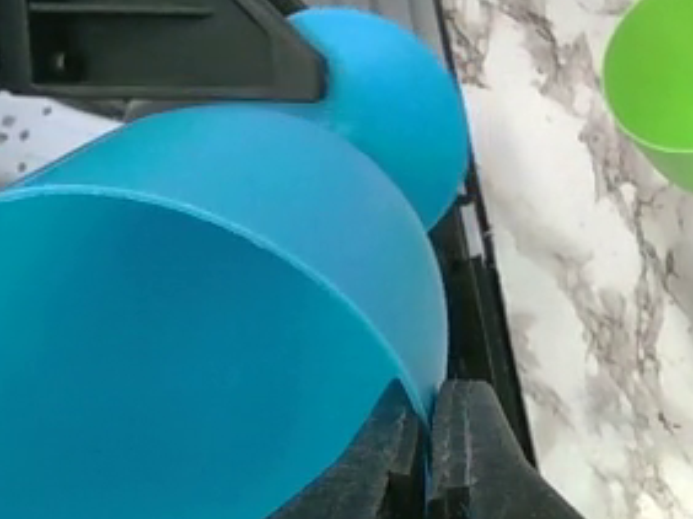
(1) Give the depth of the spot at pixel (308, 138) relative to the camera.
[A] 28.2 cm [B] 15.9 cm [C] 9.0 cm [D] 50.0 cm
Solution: [B]
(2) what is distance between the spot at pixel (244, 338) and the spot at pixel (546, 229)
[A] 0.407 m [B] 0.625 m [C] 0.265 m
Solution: [A]
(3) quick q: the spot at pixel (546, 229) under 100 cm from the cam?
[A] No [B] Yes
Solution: [B]
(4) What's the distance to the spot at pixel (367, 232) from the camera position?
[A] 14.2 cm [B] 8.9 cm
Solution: [A]
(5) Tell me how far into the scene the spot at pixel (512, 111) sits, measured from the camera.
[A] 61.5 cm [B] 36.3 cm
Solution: [A]
